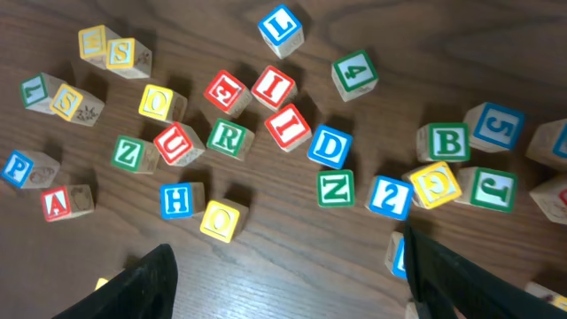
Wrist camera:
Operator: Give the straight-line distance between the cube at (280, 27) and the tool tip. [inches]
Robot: ~8.7 in
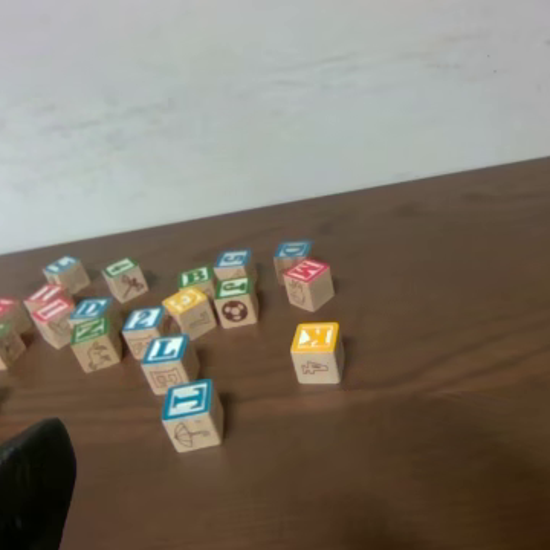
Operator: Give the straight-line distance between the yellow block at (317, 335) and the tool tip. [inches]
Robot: ~9.7 in
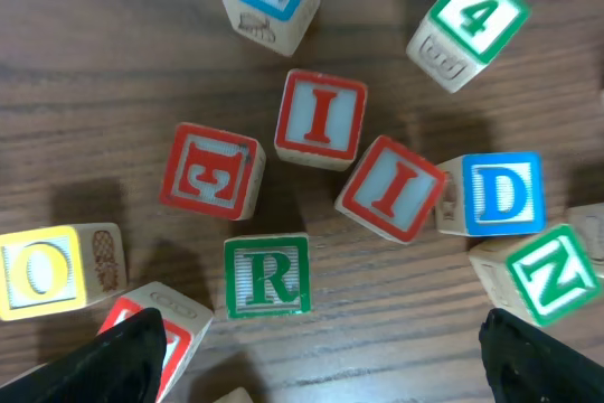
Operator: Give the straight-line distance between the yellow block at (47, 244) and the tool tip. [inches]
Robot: ~3.9 in
